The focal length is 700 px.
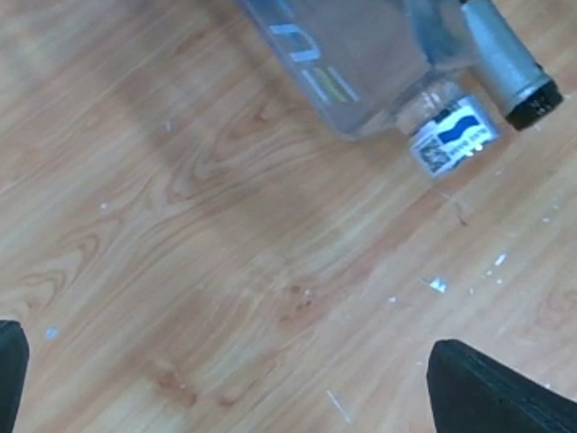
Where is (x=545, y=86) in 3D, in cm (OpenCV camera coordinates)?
(12.5, -6.3, 35.9)

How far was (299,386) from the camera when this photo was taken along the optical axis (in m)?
0.408

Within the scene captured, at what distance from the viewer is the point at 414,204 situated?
439 millimetres

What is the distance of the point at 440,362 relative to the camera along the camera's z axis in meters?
0.138

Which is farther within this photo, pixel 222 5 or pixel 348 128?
pixel 222 5

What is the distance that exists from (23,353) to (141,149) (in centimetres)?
30.0

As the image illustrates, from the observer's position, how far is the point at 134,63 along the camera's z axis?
44.6cm

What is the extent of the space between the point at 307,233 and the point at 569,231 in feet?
0.526

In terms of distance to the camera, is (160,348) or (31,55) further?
(31,55)

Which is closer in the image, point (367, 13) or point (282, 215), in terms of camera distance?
point (367, 13)

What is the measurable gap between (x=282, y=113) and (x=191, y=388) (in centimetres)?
17.9

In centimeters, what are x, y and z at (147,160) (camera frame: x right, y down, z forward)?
(-8.9, -3.4, 43.2)

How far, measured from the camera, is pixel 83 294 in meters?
0.410

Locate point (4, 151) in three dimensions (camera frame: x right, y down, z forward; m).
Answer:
(-0.179, -0.041, 0.426)

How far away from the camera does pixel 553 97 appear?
0.364 m

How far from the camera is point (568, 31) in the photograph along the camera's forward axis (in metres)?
0.473

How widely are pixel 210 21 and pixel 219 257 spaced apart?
0.155 meters

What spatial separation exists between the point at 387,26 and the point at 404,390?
0.737 feet

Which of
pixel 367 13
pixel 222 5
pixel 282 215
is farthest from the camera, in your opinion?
pixel 222 5

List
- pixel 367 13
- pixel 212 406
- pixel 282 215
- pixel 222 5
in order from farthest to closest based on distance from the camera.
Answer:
pixel 222 5
pixel 282 215
pixel 212 406
pixel 367 13

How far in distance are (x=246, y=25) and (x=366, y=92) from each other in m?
0.195

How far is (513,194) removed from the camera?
44.5 cm

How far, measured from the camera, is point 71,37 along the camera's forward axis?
0.446 meters
